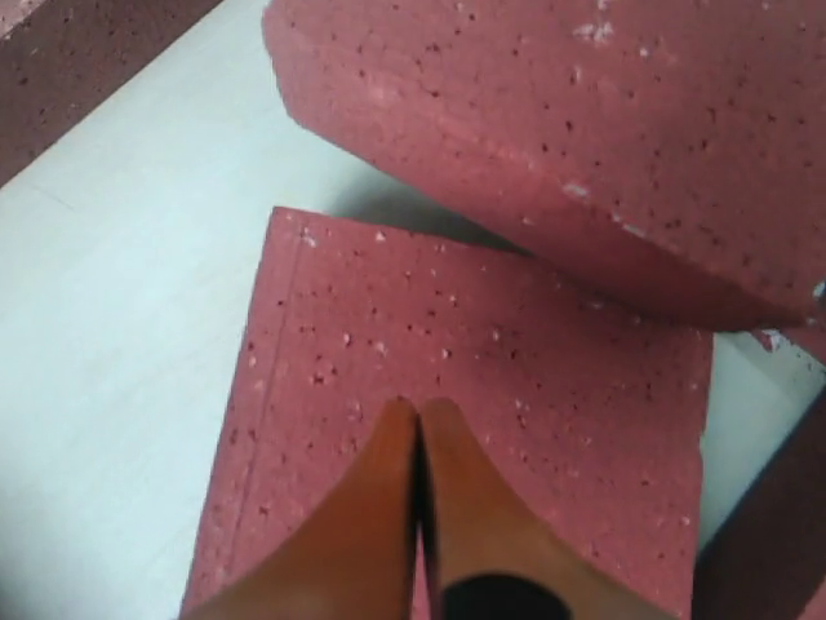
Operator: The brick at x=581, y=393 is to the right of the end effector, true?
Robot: Yes.
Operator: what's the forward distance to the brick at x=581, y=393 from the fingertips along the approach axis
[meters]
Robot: 0.042
